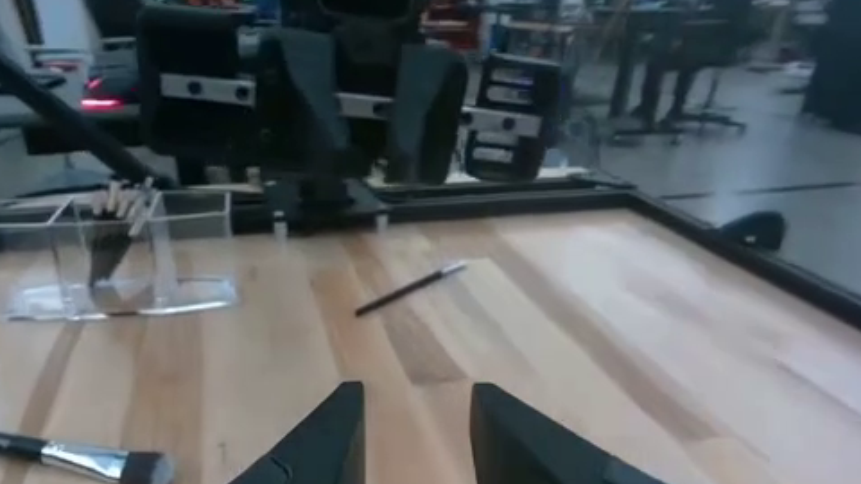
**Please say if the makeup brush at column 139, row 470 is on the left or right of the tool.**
left

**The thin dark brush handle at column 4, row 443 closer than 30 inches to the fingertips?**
yes

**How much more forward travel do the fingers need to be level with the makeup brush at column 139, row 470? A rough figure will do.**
~6 inches

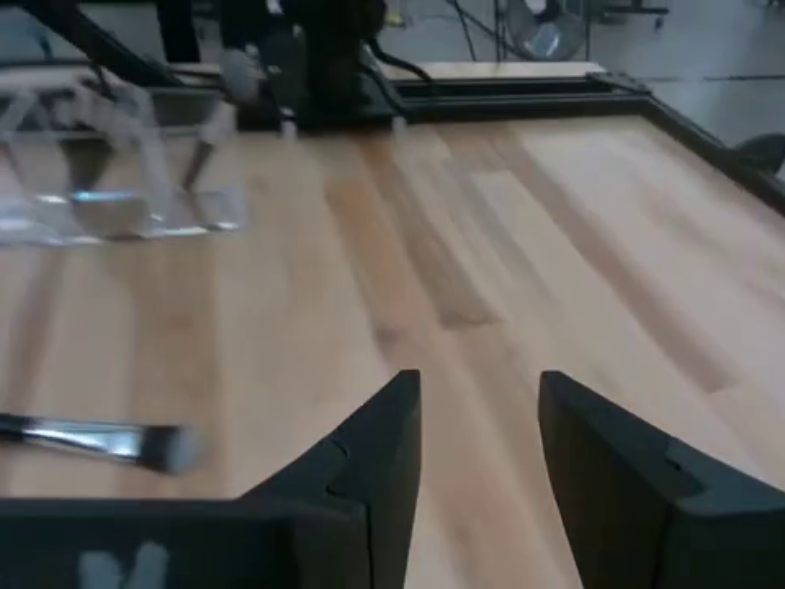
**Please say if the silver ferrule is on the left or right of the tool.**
left

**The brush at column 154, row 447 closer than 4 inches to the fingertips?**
no

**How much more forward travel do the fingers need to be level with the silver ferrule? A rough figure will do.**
~4 inches

